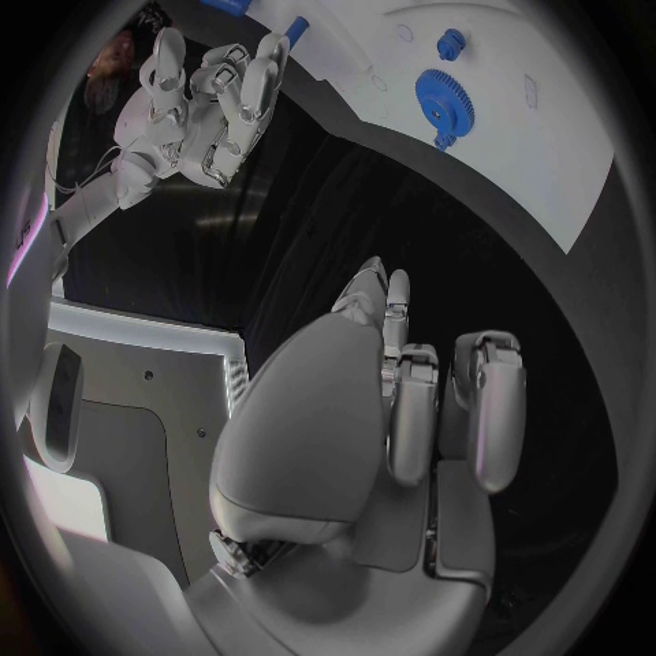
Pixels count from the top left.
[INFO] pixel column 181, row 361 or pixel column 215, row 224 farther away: pixel column 181, row 361
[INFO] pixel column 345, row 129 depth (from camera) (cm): 36.5
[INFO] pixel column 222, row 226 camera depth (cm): 92.4
